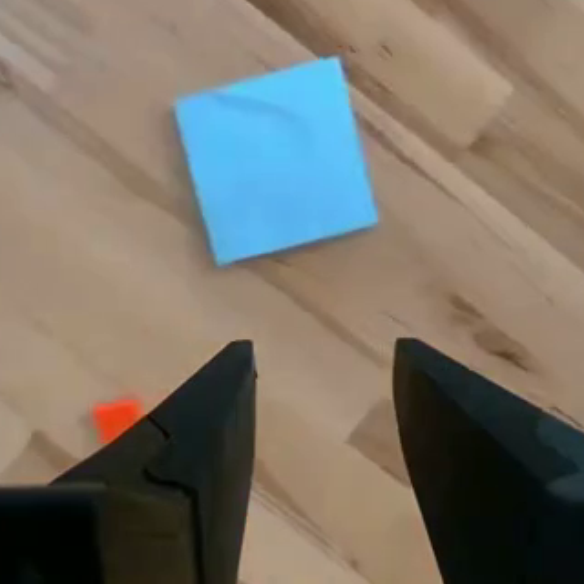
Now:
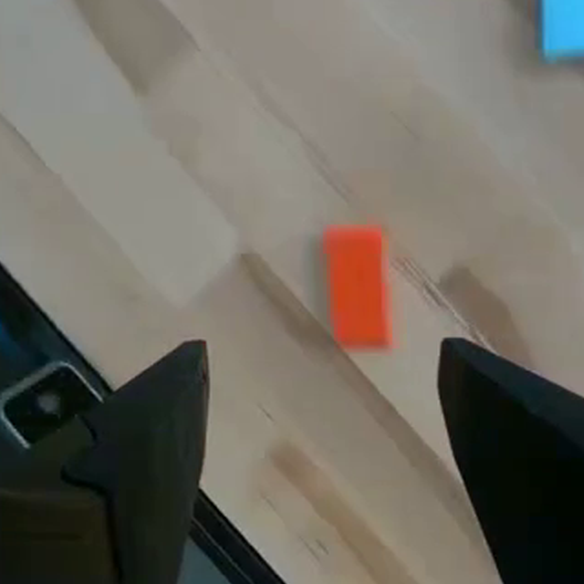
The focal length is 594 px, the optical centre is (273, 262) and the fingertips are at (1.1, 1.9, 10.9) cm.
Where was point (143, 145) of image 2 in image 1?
out of view
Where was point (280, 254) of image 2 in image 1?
[62, 430]
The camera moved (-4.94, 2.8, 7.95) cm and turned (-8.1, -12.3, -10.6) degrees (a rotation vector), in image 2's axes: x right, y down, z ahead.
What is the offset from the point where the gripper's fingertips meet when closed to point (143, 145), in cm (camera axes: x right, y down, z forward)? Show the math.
Match in image 1: out of view, so can't triangulate
Depth by eye ≈ 22.8 cm
Right of the camera = (x - centre x) × depth / focal length = (143 - 273) × 22.8 / 594 = -5.0 cm
Down from the camera = (y - centre y) × depth / focal length = (145 - 262) × 22.8 / 594 = -4.5 cm
From the fingertips = (right, down, depth) - fingertips = (-5.0, -4.5, 22.8) - (1.1, 1.9, 10.9) = (-6.1, -6.4, 11.9) cm
If I closed now, would that point be between the fingertips? no
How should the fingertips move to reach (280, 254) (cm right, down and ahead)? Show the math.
Match in image 1: (62, 430)
Lens distortion: small
With the camera's turn undone = (62, 430) rotated by (8.1, 12.3, 10.6) degrees = (183, 309)
Parallax in x = 183 - 280 = -97 px
Pixels from centre = 183 - 273 = -90 px
Depth = (focal length × move right - pixels from centre × move ahead) / parallax = (594 × (-4.94) - (-90) × 7.95) / (-97) = (-2934.36 - (-715.5)) / (-97) = -2218.86 / (-97) = 22.9 cm
Right of the camera = (x - centre x) × depth / focal length = (280 - 273) × 22.9 / 594 = 0.3 cm
Down from the camera = (y - centre y) × depth / focal length = (254 - 262) × 22.9 / 594 = -0.3 cm
From the fingertips = (right, down, depth) - fingertips = (0.3, -0.3, 22.9) - (1.1, 1.9, 10.9) = (-0.8, -2.2, 12.0) cm
If I closed now, would that point be between the fingertips? no
